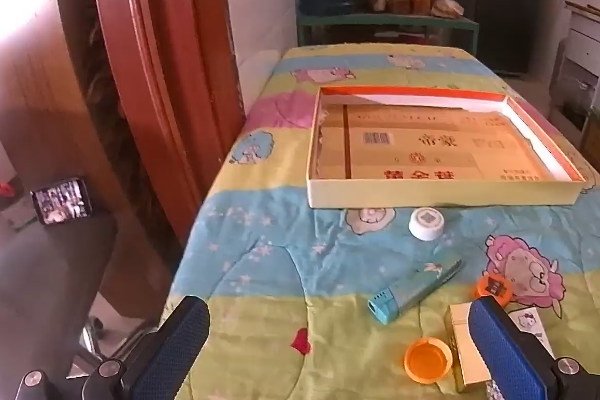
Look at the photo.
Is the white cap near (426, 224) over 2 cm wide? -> yes
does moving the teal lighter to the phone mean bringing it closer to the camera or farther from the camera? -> farther
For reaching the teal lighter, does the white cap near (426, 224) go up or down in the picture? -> down
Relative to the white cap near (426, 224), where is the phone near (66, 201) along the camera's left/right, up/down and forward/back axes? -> left by 56.2 cm / up by 2.5 cm / forward by 14.9 cm
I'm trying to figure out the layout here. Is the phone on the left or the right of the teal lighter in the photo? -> left
